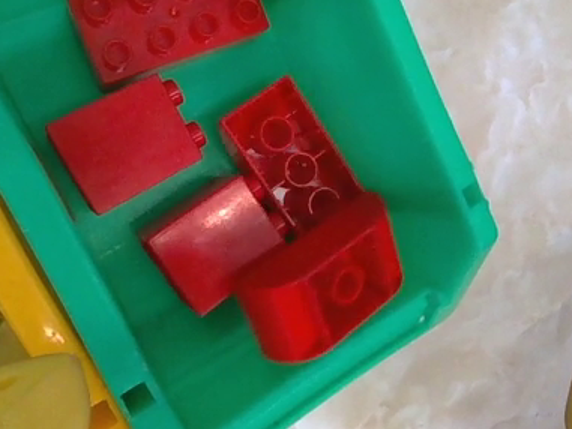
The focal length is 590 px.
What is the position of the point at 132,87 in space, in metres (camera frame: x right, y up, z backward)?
(-0.048, 0.040, -0.188)

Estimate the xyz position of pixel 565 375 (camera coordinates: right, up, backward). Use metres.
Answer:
(0.144, -0.083, -0.301)

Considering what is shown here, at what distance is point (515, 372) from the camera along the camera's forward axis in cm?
29.0

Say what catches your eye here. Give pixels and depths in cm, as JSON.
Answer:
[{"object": "green bin", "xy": [431, 131], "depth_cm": 17.6}]

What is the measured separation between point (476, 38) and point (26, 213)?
0.218 metres

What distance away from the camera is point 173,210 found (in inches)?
8.16

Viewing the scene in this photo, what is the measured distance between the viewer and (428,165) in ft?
0.604

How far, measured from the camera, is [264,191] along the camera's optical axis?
0.706ft

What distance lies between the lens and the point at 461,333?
0.912ft

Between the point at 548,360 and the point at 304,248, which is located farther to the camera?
the point at 548,360

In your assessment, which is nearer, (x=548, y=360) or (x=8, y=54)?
(x=8, y=54)

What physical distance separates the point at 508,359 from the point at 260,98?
0.179 metres

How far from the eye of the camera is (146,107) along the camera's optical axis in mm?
190

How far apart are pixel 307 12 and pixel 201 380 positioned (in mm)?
137

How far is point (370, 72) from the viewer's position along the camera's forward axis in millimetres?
187

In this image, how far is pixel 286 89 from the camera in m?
0.218

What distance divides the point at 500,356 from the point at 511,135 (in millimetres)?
108

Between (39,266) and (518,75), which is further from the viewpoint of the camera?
(518,75)
